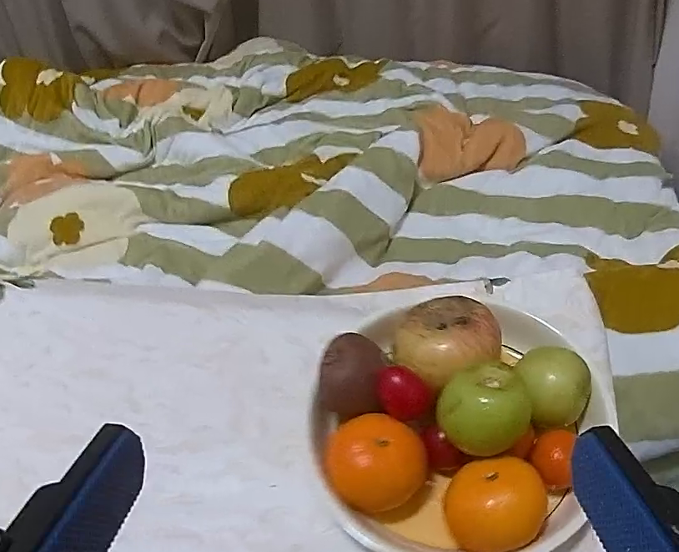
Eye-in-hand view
Input: At what distance from the camera does pixel <324, 306> appear?
(1) 0.212 metres
(2) 1.733 metres
(3) 0.426 metres
(4) 0.860 metres
Output: 3
Input: So how far away from us is pixel <47, 16> in this picture?
(1) 0.583 metres
(2) 1.266 metres
(3) 0.269 metres
Output: 2
Input: Is pixel <106, 48> or is pixel <134, 83> the farther one from the camera?
(1) pixel <134, 83>
(2) pixel <106, 48>
Output: 2
Input: How far away does pixel <622, 272> sit from the point where this was shot?
(1) 0.849 metres
(2) 1.280 metres
(3) 0.563 metres
Output: 3
Input: Pixel <677, 321> farther than pixel <648, 537> by?
(1) 0.403 metres
(2) 0.264 metres
(3) 0.940 metres
(4) 0.616 metres
Output: 1
Input: What's the length of the vector from pixel <677, 321> to pixel <648, 537>?
(1) 0.292 metres
(2) 0.901 metres
(3) 1.585 metres
(4) 0.513 metres
Output: 4
Input: How far apart, point to point, are pixel <106, 48> and pixel <622, 272>?
(1) 1.441 metres
(2) 4.590 metres
(3) 2.572 metres
Output: 1
